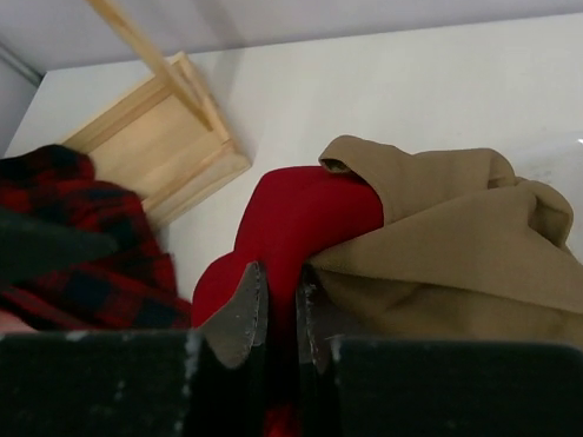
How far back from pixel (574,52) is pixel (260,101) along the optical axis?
14.3 cm.
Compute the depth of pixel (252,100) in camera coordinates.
64.4 cm.
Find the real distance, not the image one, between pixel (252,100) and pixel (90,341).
63.8 cm.
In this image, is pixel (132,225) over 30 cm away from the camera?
Yes.
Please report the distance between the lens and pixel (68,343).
3.3 cm.
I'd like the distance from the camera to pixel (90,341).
3.3 cm.
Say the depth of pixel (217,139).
62.0 cm.
